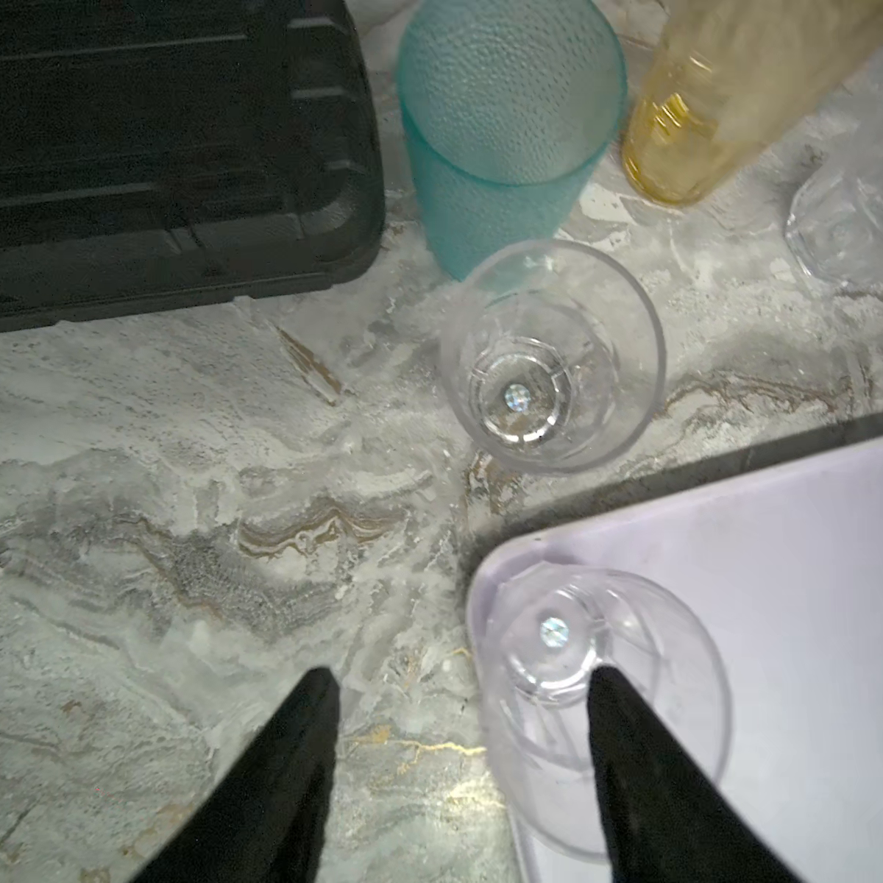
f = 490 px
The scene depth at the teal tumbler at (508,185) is 16.2 centimetres.
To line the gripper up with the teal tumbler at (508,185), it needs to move 1.4 centimetres to the right.
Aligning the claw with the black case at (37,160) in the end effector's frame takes 17.9 centimetres to the left and 8.4 centimetres up.
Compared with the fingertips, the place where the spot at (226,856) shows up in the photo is lower.
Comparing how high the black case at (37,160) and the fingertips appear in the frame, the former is higher.
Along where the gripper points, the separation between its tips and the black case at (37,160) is 16.7 centimetres.
